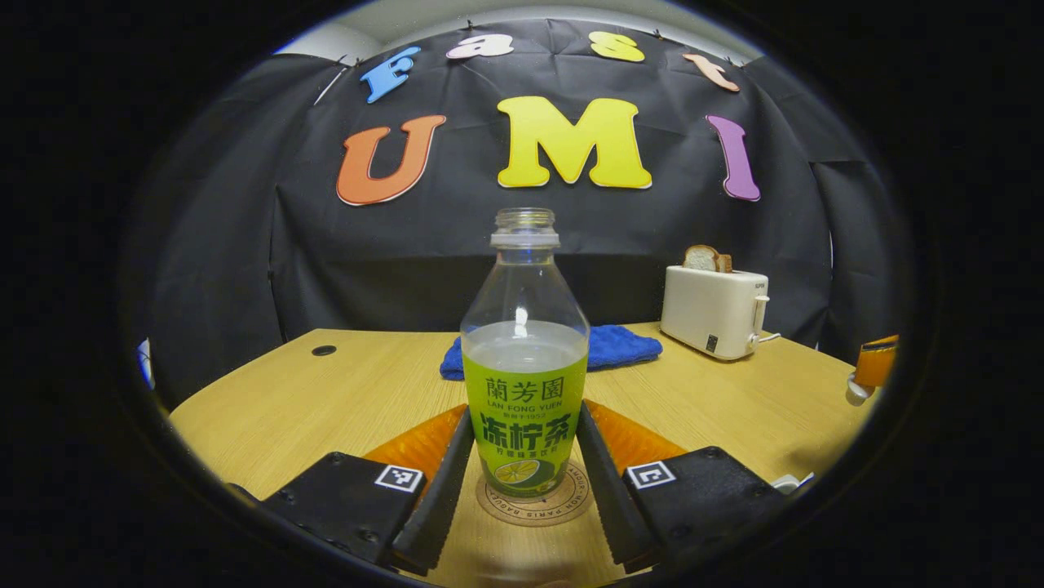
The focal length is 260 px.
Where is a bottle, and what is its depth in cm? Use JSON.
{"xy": [524, 359], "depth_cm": 9.7}
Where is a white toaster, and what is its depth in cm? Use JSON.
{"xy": [714, 310], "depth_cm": 33.5}
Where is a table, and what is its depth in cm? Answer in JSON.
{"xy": [326, 400], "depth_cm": 23.9}
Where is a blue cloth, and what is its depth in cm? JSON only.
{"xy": [608, 349], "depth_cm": 35.6}
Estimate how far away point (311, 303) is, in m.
0.55
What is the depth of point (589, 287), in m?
0.53
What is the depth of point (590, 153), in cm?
47.8
